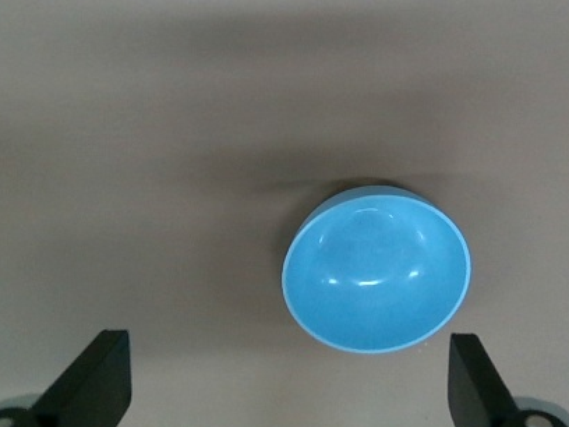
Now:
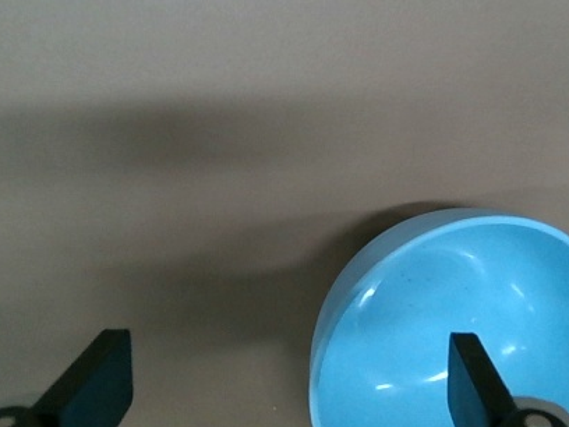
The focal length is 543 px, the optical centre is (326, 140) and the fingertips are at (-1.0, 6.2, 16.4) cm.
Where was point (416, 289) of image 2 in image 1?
[357, 230]
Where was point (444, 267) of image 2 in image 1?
[379, 220]
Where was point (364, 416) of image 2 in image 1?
[319, 296]
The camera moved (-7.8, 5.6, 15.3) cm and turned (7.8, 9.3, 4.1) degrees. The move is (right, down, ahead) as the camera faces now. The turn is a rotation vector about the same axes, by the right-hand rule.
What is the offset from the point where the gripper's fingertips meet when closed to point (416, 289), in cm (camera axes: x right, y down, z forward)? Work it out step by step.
Same point in image 1: (357, 230)
Lens distortion: small
Without the rotation = (357, 230) rotated by (-7.8, -9.3, -4.1) degrees = (277, 309)
Shift in x = 277 - 416 = -139 px
Pixels from centre = 277 - 326 = -49 px
Depth = (focal length · move right - pixels from centre · move ahead) / shift = (543 · (-7.8) - (-49) · 15.3) / (-139) = (-4235.4 - (-749.7)) / (-139) = -3485.7 / (-139) = 25.1 cm
Right of the camera = (x - centre x) · depth / focal length = (416 - 326) · 25.1 / 543 = 4.2 cm
Down from the camera = (y - centre y) · depth / focal length = (289 - 140) · 25.1 / 543 = 6.9 cm
From the fingertips = (right, down, depth) - fingertips = (4.2, 6.9, 25.1) - (-1.0, 6.2, 16.4) = (5.2, 0.7, 8.7) cm
Between the fingers? no
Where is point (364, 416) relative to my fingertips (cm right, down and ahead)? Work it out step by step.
Same point in image 1: (319, 296)
Lens distortion: small
Without the rotation = (319, 296) rotated by (-7.8, -9.3, -4.1) degrees = (242, 386)
Shift in x = 242 - 364 = -122 px
Pixels from centre = 242 - 326 = -84 px
Depth = (focal length · move right - pixels from centre · move ahead) / shift = (543 · (-7.8) - (-84) · 15.3) / (-122) = (-4235.4 - (-1285.2)) / (-122) = -2950.2 / (-122) = 24.2 cm
Right of the camera = (x - centre x) · depth / focal length = (364 - 326) · 24.2 / 543 = 1.7 cm
Down from the camera = (y - centre y) · depth / focal length = (416 - 140) · 24.2 / 543 = 12.3 cm
From the fingertips = (right, down, depth) - fingertips = (1.7, 12.3, 24.2) - (-1.0, 6.2, 16.4) = (2.7, 6.1, 7.8) cm
Between the fingers? no
